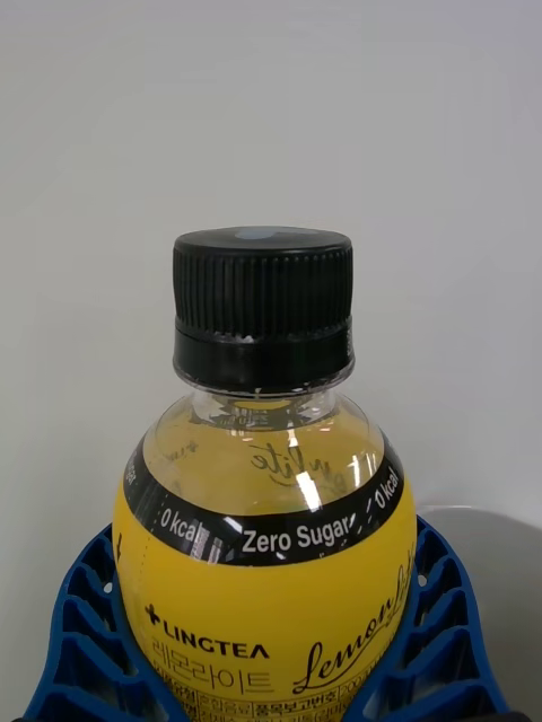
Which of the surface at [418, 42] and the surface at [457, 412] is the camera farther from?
surface at [457, 412]
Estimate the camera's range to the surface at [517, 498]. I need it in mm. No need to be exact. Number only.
401
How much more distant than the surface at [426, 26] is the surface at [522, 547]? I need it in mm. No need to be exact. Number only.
135
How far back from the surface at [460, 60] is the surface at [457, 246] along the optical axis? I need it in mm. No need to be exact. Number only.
46
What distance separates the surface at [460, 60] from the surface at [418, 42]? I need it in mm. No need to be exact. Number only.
37
